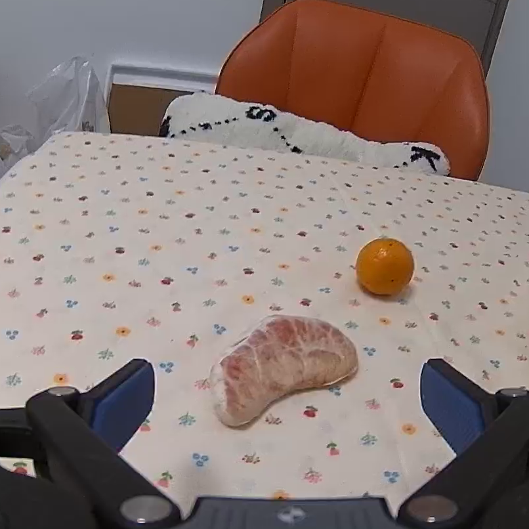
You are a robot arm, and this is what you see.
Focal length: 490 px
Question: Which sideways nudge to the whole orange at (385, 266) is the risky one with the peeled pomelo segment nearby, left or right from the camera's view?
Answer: Left.

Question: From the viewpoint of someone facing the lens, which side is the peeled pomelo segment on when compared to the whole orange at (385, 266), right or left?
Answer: Right.

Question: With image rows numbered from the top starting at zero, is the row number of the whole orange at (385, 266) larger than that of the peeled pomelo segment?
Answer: No.

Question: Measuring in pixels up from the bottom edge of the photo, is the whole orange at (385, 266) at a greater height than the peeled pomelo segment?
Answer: Yes.

